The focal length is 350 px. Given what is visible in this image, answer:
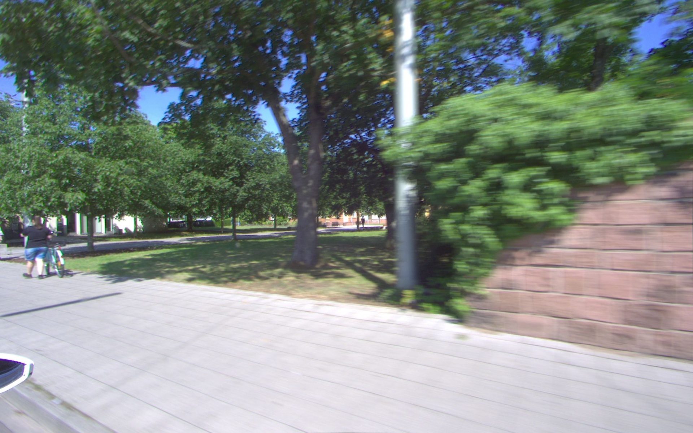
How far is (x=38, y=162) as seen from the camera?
14.1 m

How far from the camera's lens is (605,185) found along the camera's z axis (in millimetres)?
3299

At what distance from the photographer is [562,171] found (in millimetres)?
3401

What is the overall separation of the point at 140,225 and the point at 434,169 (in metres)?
40.3

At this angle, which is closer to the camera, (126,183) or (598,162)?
(598,162)

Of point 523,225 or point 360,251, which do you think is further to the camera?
point 360,251

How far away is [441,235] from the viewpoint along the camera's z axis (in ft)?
12.9

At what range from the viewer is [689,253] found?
9.87 ft

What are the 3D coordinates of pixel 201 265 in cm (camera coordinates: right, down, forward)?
(-427, 120, 1037)

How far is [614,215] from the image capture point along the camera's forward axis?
10.7 feet

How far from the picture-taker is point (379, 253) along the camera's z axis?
5.65 meters

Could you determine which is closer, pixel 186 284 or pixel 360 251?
pixel 186 284

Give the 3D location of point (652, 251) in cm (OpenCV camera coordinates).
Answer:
(270, 24, 314)

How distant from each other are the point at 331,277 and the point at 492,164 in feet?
16.0

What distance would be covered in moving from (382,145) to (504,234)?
1604 millimetres

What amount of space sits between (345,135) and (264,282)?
13.1 ft

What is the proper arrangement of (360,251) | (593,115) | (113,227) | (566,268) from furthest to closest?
(113,227)
(360,251)
(566,268)
(593,115)

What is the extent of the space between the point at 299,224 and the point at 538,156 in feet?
22.9

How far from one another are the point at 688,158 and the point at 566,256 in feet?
3.99

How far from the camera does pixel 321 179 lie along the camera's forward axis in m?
15.6

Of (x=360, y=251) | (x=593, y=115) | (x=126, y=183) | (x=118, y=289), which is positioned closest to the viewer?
(x=593, y=115)

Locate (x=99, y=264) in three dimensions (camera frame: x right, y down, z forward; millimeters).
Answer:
(-7855, 1265, 11264)

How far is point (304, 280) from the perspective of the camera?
7438mm
